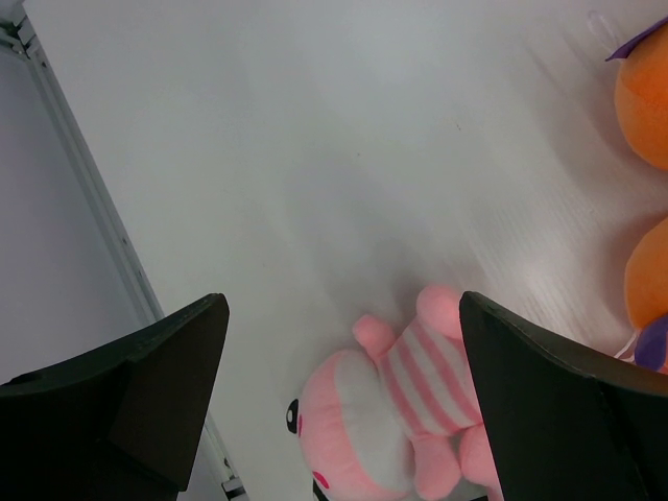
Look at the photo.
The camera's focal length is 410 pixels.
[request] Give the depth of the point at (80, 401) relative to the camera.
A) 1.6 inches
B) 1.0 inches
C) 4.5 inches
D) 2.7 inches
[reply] D) 2.7 inches
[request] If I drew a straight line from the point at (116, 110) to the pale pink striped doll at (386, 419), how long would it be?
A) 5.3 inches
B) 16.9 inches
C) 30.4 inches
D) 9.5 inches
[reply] B) 16.9 inches
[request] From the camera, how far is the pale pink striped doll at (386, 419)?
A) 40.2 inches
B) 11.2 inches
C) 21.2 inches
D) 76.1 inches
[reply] B) 11.2 inches
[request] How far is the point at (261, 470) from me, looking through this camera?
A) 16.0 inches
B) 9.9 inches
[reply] A) 16.0 inches
